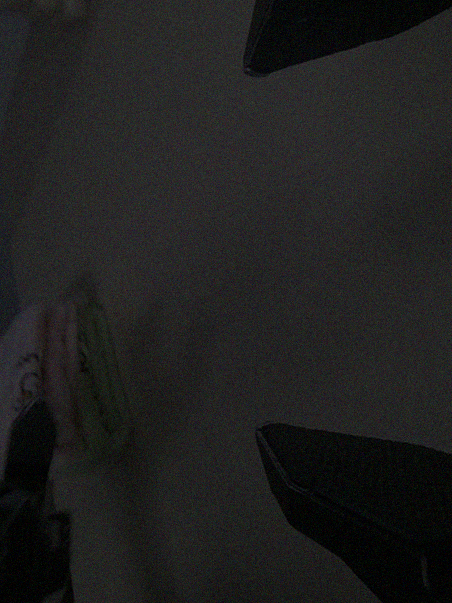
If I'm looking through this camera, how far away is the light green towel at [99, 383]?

18.3 in.

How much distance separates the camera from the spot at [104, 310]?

I'd say 19.9 in.

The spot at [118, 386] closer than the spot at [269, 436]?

no

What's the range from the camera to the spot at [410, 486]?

Roughly 2.7 in.

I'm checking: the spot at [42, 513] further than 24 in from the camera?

no

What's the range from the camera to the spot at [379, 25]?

Close to 3.2 in.

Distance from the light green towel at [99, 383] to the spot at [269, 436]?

Around 15.6 in.

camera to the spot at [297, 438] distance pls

It's about 3.7 in away.

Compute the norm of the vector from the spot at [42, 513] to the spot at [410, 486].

That's roughly 11.5 in.

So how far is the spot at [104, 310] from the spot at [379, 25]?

Close to 17.9 in.

